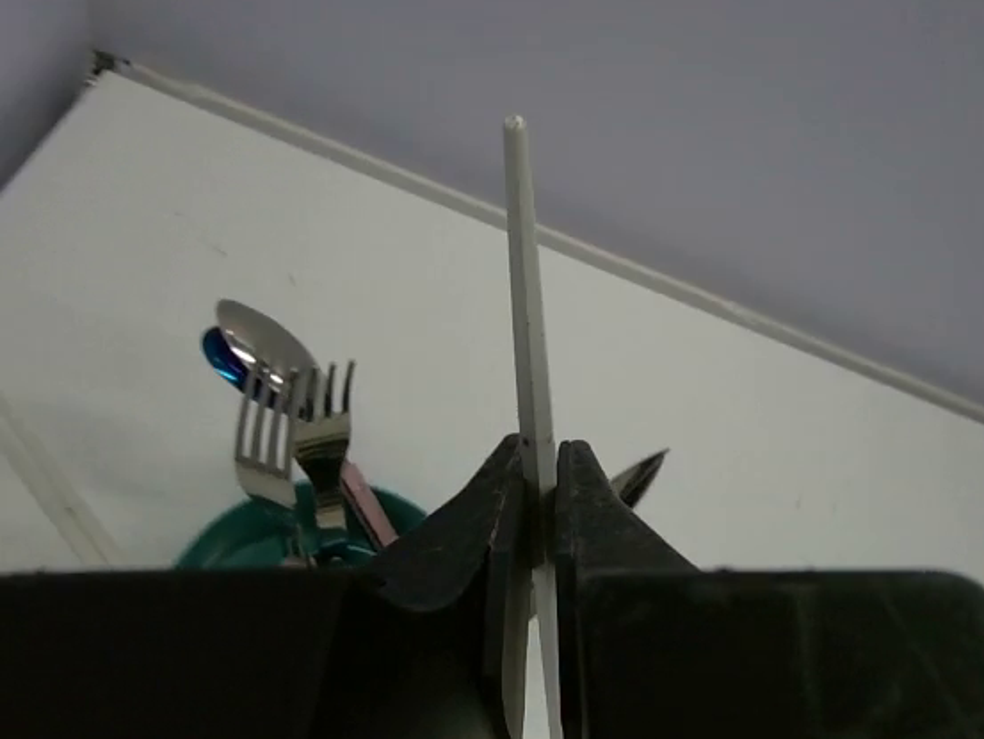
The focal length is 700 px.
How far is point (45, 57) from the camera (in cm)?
50.0
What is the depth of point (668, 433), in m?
0.594
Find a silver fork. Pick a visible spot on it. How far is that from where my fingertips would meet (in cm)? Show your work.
Where the fingertips would meet: at (547, 451), depth ≈ 14.9 cm
Silver fork: at (322, 435), depth ≈ 26.9 cm
Forward = object depth - fingertip depth = 26.9 - 14.9 = 12.0 cm
Right of the fingertips ≈ -9.2 cm
Down from the fingertips ≈ 0.7 cm
Straight-line distance = √(forward² + right² + down²) = √(12.0² + (-9.2)² + 0.7²) = 15.1 cm
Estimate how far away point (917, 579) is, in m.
0.034
